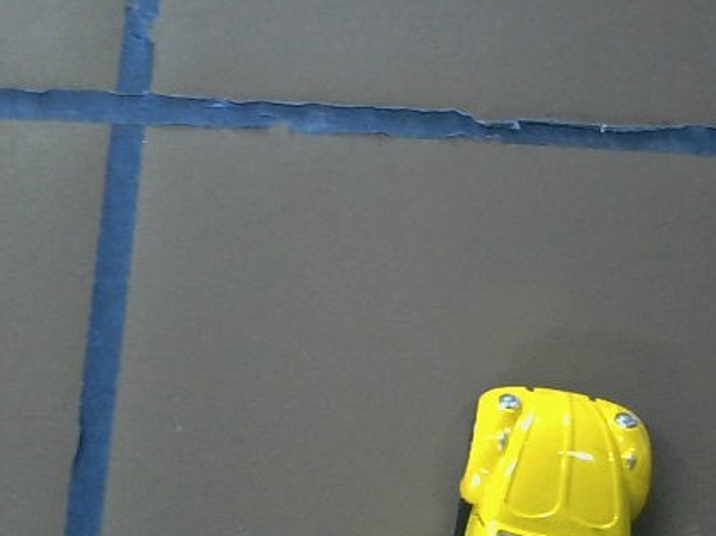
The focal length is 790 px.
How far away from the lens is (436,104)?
0.767ft

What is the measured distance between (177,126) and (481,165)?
9.1 centimetres

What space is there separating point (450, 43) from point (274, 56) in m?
0.053

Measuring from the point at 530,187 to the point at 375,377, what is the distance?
2.82 inches

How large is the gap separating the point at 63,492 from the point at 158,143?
0.102m

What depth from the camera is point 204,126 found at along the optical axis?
237 mm

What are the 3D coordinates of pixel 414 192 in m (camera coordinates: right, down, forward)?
(0.017, -0.022, 0.232)

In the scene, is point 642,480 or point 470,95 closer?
point 642,480

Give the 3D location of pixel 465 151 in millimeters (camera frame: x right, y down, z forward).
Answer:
(32, -35, 232)

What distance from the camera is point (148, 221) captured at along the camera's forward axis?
0.773 ft

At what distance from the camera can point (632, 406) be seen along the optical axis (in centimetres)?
22.2

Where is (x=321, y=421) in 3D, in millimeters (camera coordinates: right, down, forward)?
(-10, 43, 227)

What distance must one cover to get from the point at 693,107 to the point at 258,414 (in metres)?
0.157

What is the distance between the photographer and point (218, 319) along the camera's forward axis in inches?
9.12

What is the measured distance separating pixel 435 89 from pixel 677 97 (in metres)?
0.074

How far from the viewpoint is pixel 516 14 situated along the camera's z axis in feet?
0.771

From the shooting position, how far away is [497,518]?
19.6 centimetres

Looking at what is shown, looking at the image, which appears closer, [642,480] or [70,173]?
[642,480]

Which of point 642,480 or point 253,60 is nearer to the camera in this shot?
point 642,480

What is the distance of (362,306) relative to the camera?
0.753ft

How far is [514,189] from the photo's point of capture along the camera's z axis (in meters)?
0.230
